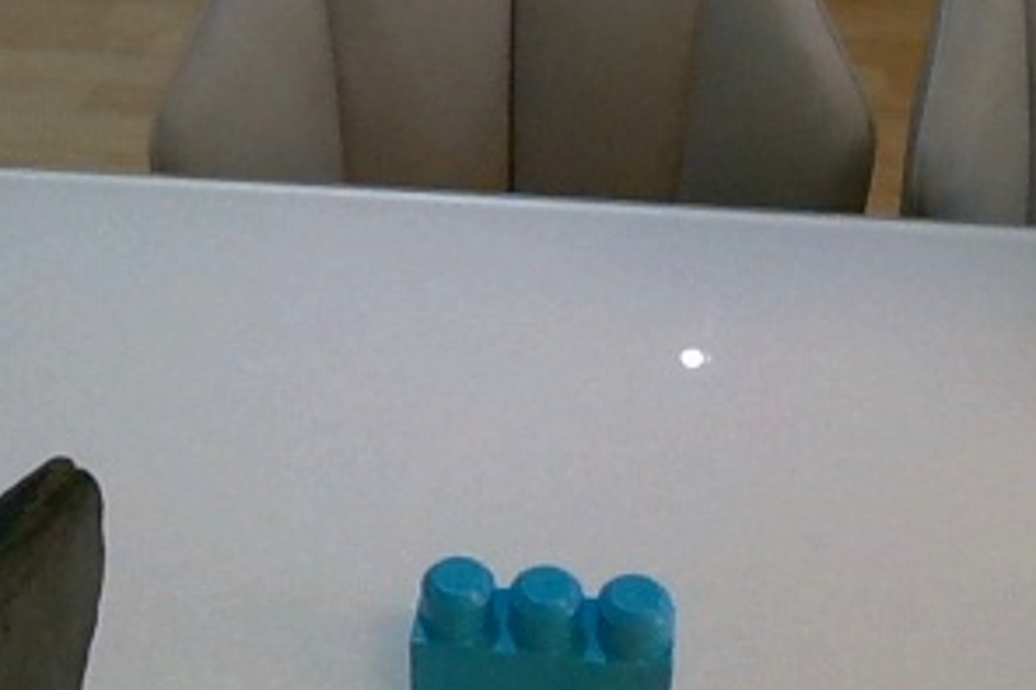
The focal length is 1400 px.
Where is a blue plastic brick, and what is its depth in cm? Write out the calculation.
Pixel: (530, 653)
Edge pixels: (414, 633), (669, 659)
Size in the image = √((669 − 414)² + (659 − 633)²) = 256 px
Actual size ≈ 9.1 cm
Depth = focal length × actual size / size in the image = 1400 × 9.1 / 256 = 49.8 cm
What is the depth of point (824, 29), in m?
0.918
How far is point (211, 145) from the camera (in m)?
0.909
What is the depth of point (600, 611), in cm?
49.7
